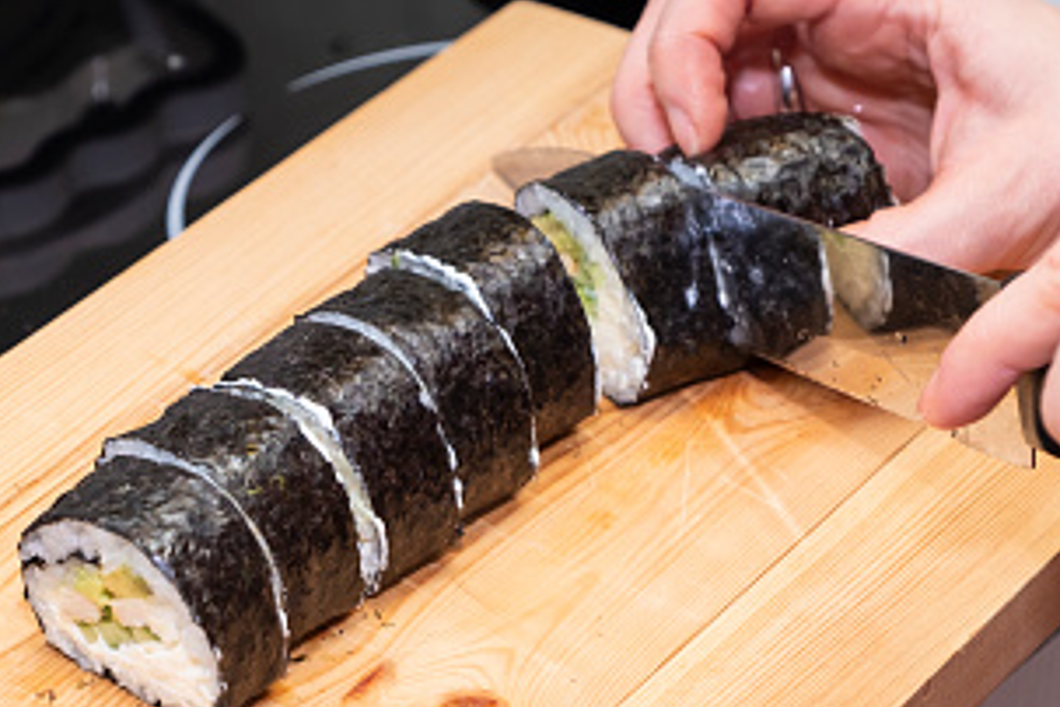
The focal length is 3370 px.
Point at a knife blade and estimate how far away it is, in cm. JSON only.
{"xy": [858, 309], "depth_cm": 67.3}
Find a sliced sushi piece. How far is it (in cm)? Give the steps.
Pixel: (159, 589)
Edges: (61, 498), (264, 687)
Size in the image = sqrt((264 - 61)^2 + (687 - 498)^2) = 277 px
True size ≈ 5.1 cm
Depth = focal length * true size / size in the image = 3370 * 5.1 / 277 = 62.0 cm
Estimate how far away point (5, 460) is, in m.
0.68
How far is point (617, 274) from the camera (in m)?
0.69
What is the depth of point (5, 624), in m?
0.64
